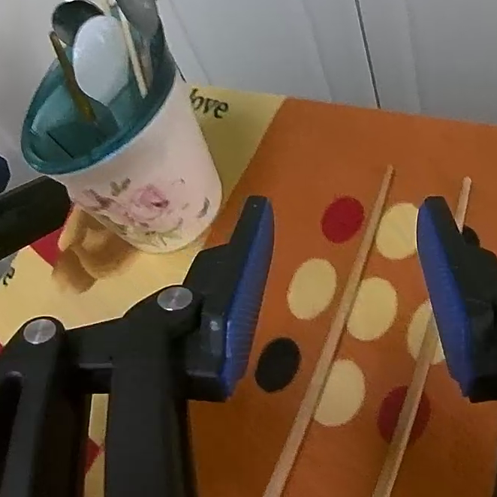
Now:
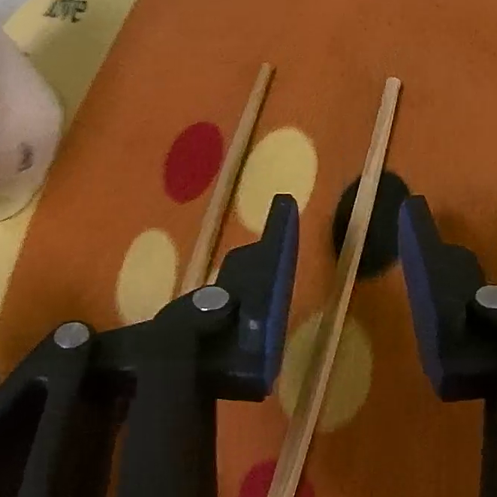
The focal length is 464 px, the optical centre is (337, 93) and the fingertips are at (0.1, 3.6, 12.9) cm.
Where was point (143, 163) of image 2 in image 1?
[302, 220]
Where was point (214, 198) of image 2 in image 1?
[363, 243]
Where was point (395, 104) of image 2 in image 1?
[468, 194]
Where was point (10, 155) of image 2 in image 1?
[197, 205]
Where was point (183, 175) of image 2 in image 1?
[335, 228]
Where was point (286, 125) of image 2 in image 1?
[404, 202]
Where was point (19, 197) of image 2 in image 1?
[187, 236]
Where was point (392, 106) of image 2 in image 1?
[466, 195]
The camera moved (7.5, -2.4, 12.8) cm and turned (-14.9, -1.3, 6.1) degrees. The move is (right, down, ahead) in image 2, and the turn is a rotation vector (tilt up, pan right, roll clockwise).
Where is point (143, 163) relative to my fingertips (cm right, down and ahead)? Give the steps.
In image 1: (302, 220)
Lens distortion: too large to triangulate
Estimated depth ≈ 19.2 cm
Right of the camera ≈ -8.7 cm
Down from the camera ≈ 3.1 cm
From the fingertips = (right, down, depth) − fingertips = (-8.7, 3.1, 19.2) − (0.1, 3.6, 12.9) = (-8.8, -0.5, 6.3) cm
Between the fingers? no
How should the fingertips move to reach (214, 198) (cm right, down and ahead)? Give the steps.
In image 1: (363, 243)
Lens distortion: small
Corrected for the turn = (363, 243) rotated by (14.9, 1.3, -6.1) degrees = (381, 114)
Disparity in x = 381 − 214 = 167 px
Pixels from centre = 381 − 337 = 44 px
Depth = (focal length × move right − pixels from centre × move ahead) ÷ disparity = (464 × 7.5 − 44 × 12.8) ÷ 167 = (3480 − 563.2) ÷ 167 = 2916.8 ÷ 167 = 17.5 cm
Right of the camera ≈ -4.9 cm
Down from the camera ≈ 4.2 cm
From the fingertips = (right, down, depth) − fingertips = (-4.9, 4.2, 17.5) − (0.1, 3.6, 12.9) = (-5.0, 0.6, 4.6) cm
Between the fingers? no
